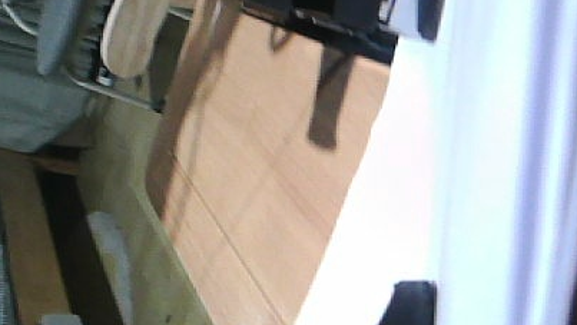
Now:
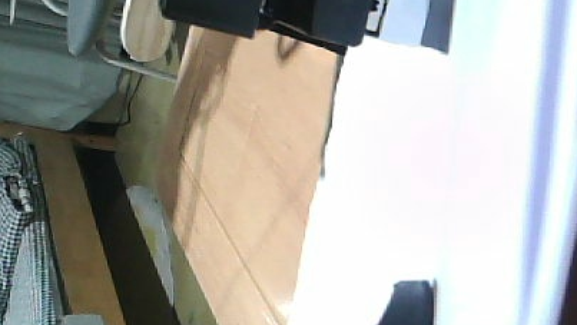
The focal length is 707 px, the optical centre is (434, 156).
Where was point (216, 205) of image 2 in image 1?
[210, 200]
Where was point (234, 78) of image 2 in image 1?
[231, 80]
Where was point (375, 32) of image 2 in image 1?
[385, 21]
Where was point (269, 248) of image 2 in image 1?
[264, 236]
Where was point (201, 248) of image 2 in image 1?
[191, 241]
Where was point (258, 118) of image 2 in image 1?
[256, 116]
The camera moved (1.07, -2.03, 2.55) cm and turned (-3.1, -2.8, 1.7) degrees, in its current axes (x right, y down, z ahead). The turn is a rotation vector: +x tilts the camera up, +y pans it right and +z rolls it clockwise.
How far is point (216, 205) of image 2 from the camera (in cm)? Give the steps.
In image 1: (210, 200)
Lens distortion: small
Without the rotation = (210, 200) rotated by (3.1, 2.8, -1.7) degrees = (249, 167)
Disparity in y = 167 − 205 = -38 px
Pixels from centre = 167 − 156 = 11 px
Depth = (focal length × move down − pixels from centre × move ahead) ÷ disparity = (707 × (-2.03) − 11 × 2.55) ÷ (-38) = (-1435.21 − 28.05) ÷ (-38) = -1463.26 ÷ (-38) = 38.5 cm
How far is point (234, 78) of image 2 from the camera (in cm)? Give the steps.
In image 1: (231, 80)
Lens distortion: small
Without the rotation = (231, 80) rotated by (3.1, 2.8, -1.7) degrees = (264, 48)
Disparity in x = 264 − 234 = 30 px
Pixels from centre = 264 − 434 = -170 px
Depth = (focal length × move right − pixels from centre × move ahead) ÷ disparity = (707 × 1.07 − (-170) × 2.55) ÷ 30 = (756.49 − (-433.5)) ÷ 30 = 1189.99 ÷ 30 = 39.7 cm
